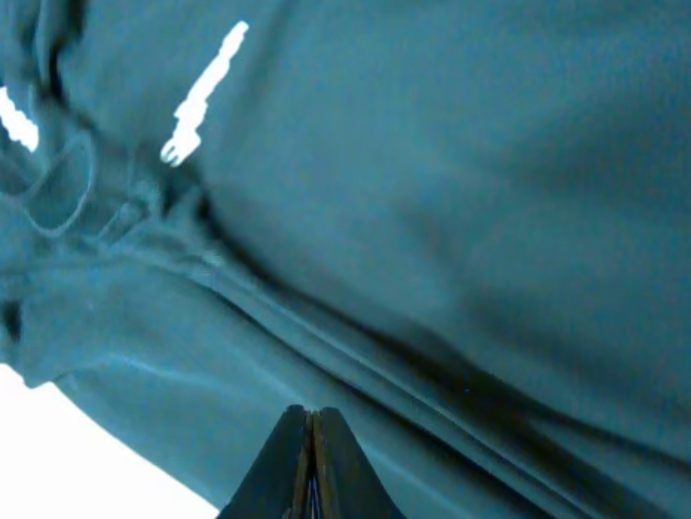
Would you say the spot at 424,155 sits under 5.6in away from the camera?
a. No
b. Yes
a
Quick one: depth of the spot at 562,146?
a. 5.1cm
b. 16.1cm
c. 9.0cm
b
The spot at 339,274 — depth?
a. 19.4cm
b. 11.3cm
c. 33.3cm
a
